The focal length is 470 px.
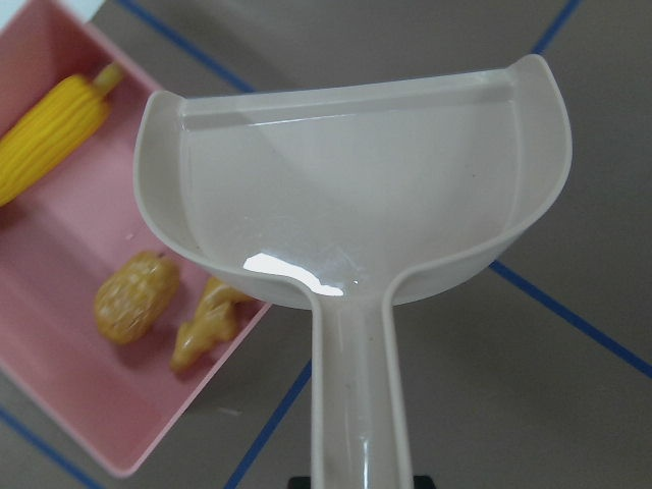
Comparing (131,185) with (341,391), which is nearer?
(341,391)

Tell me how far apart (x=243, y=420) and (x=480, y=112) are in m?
0.36

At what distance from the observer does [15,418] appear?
47.6 cm

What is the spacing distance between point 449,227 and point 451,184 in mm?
25

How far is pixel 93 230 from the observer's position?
47.6cm

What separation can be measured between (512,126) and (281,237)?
13.5cm

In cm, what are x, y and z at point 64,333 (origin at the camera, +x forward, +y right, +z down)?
(45.6, -25.2, 8.3)

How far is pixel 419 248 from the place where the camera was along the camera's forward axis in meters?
0.23

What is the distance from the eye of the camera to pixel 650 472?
446 mm

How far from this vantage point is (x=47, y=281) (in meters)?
0.47

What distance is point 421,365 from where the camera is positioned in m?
0.46

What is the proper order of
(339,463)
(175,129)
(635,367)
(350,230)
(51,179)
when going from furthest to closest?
(51,179) → (635,367) → (175,129) → (350,230) → (339,463)

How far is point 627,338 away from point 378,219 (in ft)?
1.15

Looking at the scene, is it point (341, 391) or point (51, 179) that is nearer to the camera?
point (341, 391)

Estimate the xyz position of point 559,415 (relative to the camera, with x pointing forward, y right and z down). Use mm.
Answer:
(452, 223, 160)

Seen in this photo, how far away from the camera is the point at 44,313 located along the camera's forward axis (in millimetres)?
460

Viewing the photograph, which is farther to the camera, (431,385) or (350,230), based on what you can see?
(431,385)

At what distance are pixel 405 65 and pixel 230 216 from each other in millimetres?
308

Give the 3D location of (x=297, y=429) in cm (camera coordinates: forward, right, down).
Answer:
(46.3, -2.8, 17.8)

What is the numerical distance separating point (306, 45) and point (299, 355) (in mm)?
310

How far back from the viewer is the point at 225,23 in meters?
0.48

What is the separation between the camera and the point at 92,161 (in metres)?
0.48

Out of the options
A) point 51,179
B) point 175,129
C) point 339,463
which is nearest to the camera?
point 339,463
